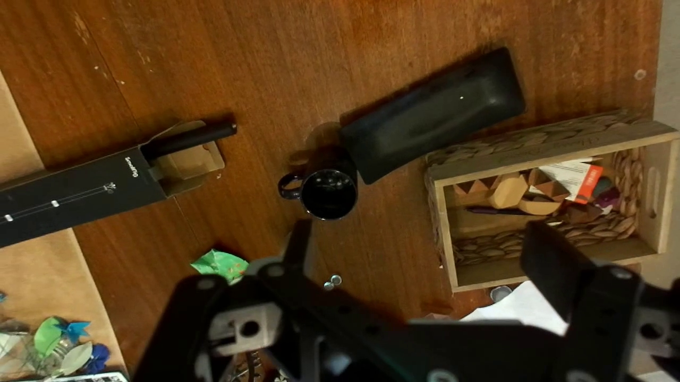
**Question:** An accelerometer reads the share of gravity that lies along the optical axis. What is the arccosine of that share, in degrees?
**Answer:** 26 degrees

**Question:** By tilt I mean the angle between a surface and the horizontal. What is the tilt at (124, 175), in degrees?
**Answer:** 2 degrees

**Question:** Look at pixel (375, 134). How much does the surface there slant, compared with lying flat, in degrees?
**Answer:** 10 degrees

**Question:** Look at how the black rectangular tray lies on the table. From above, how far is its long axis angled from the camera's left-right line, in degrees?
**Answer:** 29 degrees

